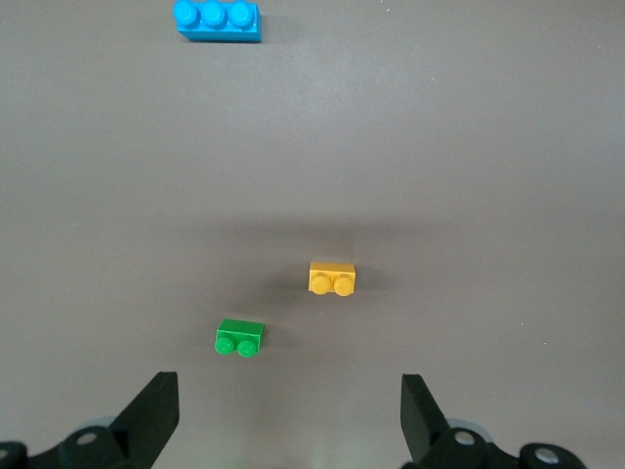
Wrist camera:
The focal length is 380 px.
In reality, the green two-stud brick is 2.6 inches wide.
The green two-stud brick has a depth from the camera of 21.1 inches.
